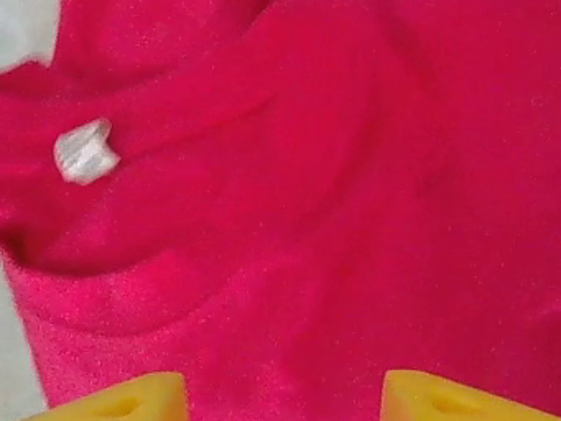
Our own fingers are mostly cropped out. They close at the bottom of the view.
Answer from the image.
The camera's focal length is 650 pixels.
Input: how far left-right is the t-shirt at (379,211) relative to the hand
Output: 2.8 cm right.
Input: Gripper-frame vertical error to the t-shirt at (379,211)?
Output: 2.1 cm down.
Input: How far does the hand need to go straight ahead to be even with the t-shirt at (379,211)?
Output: 9.1 cm.
